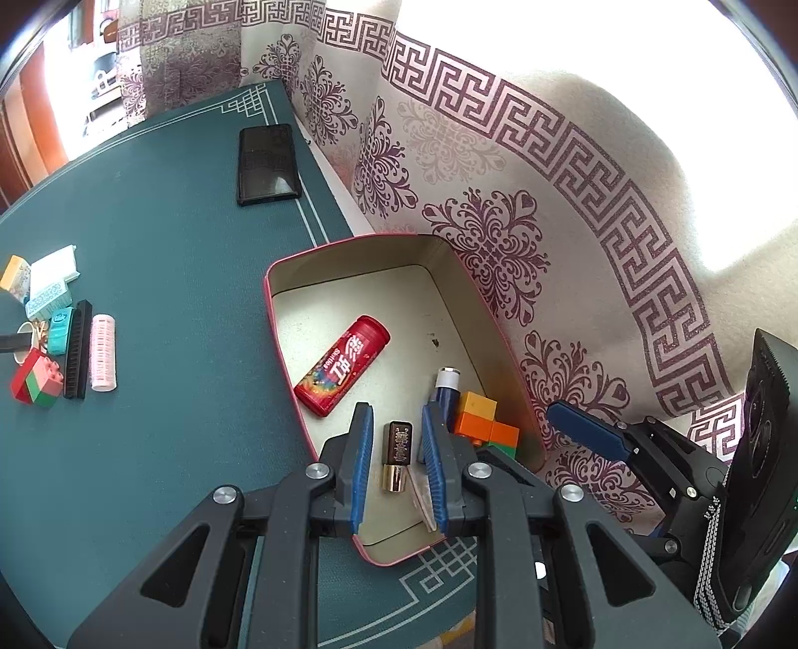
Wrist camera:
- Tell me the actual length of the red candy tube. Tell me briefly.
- Best guess, 9.0cm.
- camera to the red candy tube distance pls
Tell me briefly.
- Roughly 23.6cm.
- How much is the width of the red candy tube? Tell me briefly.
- Around 3.2cm, I'd say.
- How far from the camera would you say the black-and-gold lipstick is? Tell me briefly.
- Close to 22.9cm.
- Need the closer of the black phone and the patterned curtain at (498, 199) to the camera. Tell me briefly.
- That would be the patterned curtain.
